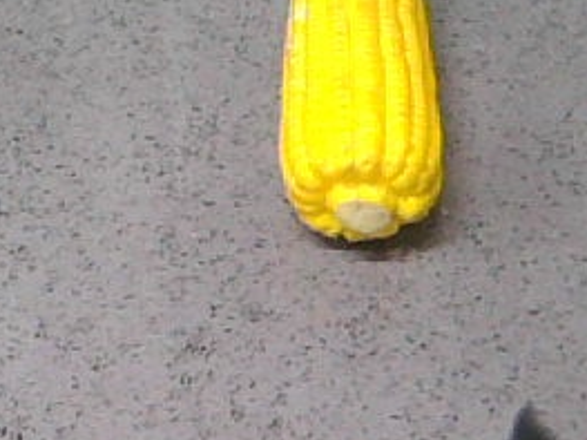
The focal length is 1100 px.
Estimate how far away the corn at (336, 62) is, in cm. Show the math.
True span ≈ 4.8 cm
Edges: (284, 62), (431, 62)
Span in the image = 431 − 284 = 147 px
Distance from the camera = focal length × true span / span in the image = 1100 × 4.8 / 147 = 35.9 cm
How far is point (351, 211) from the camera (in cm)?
33.7
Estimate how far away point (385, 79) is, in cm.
35.1
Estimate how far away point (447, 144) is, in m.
0.39
